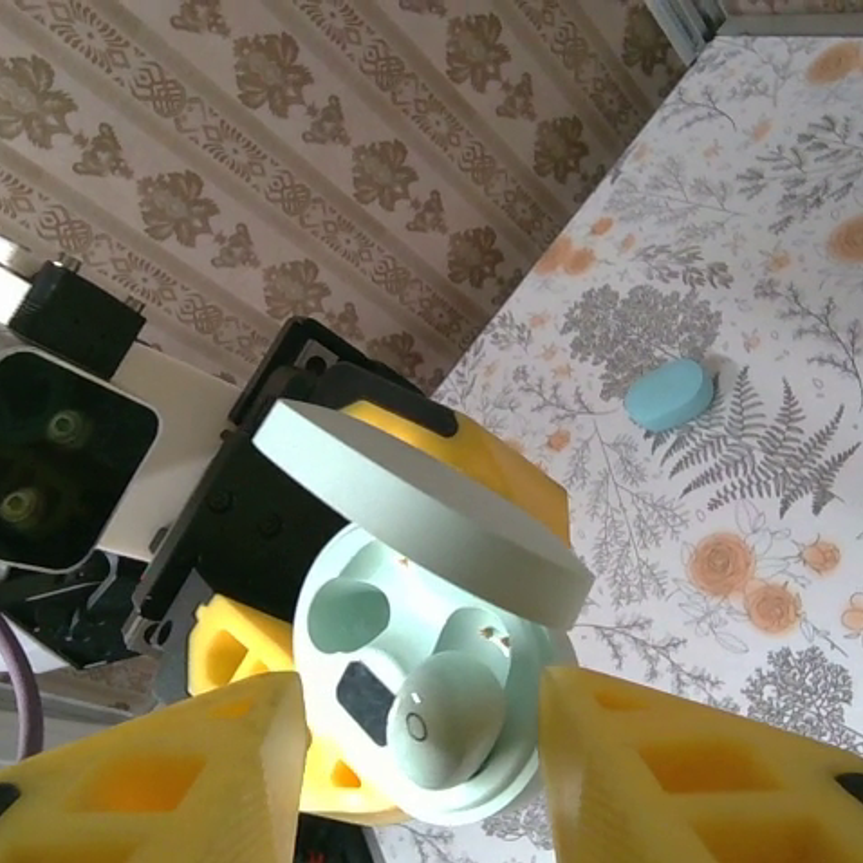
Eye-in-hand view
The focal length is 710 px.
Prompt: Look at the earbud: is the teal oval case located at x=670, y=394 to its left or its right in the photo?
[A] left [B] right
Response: B

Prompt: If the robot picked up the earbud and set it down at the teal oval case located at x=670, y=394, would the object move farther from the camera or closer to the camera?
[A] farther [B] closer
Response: A

